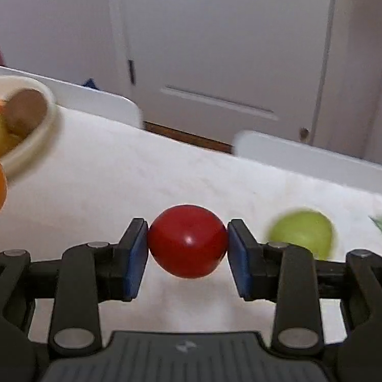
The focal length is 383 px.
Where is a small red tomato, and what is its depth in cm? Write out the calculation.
Pixel: (187, 240)
Edge pixels: (155, 218), (219, 263)
Span in the image = √((219 − 155)² + (263 − 218)²) = 78 px
Physical span ≈ 2.8 cm
Distance from the camera = focal length × physical span / span in the image = 383 × 2.8 / 78 = 13.7 cm
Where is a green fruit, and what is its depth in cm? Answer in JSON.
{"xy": [301, 232], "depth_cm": 23.7}
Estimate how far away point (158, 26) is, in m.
1.397
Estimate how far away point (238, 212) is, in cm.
31.4
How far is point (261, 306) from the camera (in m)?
0.245
